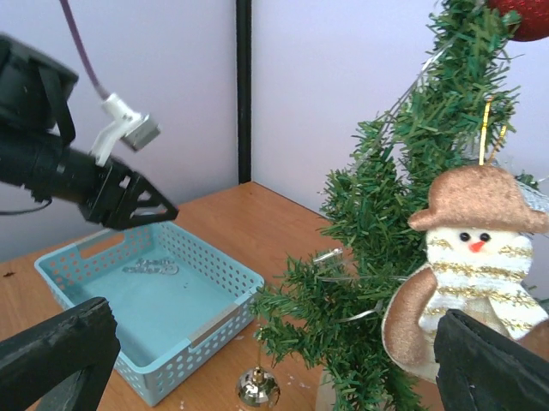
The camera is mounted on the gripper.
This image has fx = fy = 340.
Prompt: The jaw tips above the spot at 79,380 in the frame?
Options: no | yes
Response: yes

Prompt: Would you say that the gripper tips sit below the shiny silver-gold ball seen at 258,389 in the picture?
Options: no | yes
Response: no

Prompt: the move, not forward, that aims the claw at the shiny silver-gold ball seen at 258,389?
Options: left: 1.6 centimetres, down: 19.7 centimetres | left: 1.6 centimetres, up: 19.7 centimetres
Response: left: 1.6 centimetres, down: 19.7 centimetres

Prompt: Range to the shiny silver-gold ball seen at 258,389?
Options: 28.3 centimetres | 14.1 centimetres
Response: 28.3 centimetres

